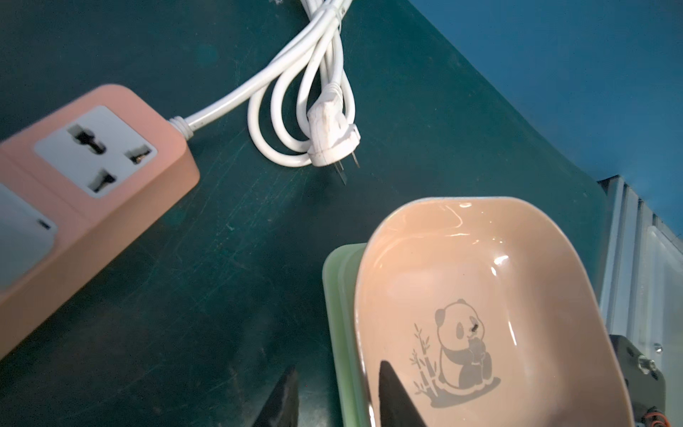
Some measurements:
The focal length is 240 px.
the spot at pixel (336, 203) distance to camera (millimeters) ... 172
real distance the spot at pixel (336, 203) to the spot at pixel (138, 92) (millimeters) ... 139
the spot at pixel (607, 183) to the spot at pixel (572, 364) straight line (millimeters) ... 303
